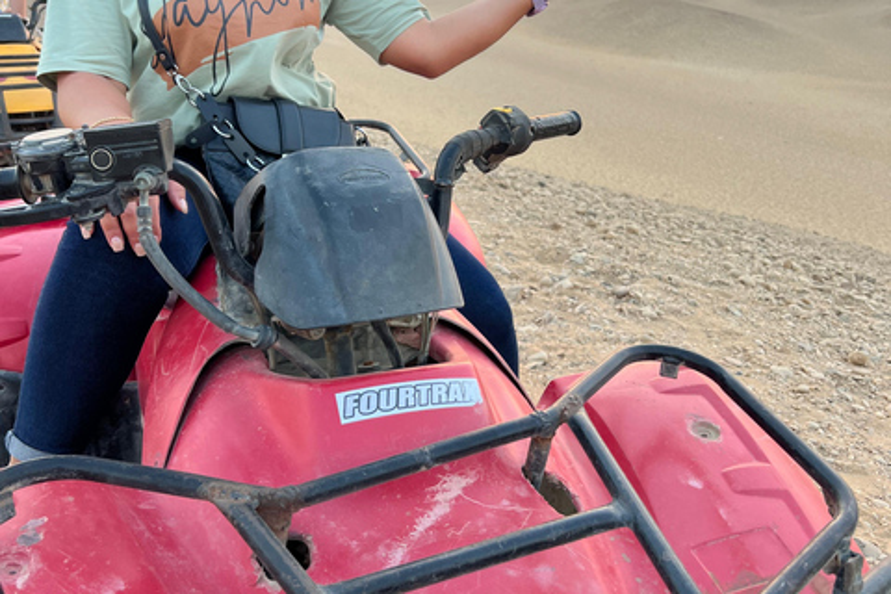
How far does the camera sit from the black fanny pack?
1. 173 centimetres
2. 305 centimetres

1.

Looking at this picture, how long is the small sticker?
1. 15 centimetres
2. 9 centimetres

1.

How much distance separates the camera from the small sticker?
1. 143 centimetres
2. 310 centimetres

1.

